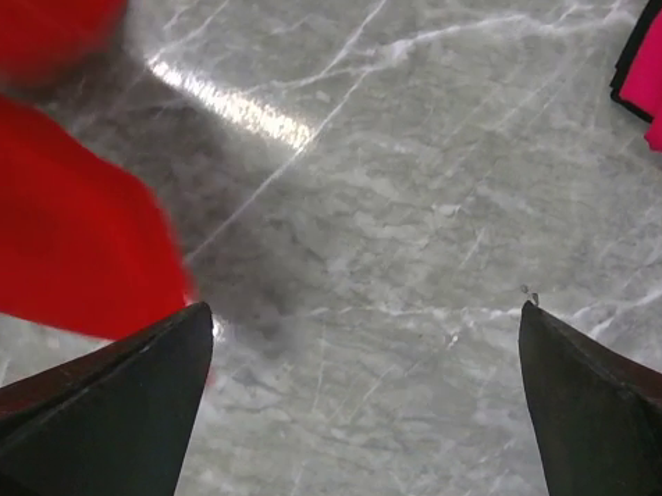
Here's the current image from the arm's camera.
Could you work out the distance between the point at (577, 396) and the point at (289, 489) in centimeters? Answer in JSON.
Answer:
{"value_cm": 30.0}
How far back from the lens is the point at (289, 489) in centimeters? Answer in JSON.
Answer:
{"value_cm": 36.0}
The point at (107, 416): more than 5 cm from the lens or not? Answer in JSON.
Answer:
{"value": true}
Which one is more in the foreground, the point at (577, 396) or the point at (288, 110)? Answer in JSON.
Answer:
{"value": "point at (577, 396)"}
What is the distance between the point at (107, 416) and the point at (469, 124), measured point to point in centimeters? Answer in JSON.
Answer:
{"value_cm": 28.9}
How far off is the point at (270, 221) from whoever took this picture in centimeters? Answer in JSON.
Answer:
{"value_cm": 35.3}
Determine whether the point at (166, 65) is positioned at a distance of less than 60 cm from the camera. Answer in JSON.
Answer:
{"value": true}
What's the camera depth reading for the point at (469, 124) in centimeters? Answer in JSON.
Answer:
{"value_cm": 33.5}
